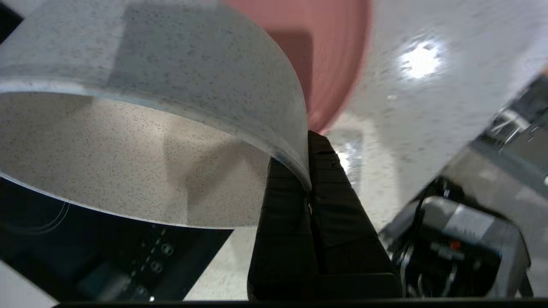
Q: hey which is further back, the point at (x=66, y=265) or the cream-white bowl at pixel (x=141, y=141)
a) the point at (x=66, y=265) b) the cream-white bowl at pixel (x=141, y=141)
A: a) the point at (x=66, y=265)
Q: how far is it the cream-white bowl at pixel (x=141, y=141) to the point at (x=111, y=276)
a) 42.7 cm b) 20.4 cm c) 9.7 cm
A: b) 20.4 cm
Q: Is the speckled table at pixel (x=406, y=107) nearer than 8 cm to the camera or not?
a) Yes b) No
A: b) No
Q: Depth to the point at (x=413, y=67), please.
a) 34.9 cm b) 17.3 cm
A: b) 17.3 cm
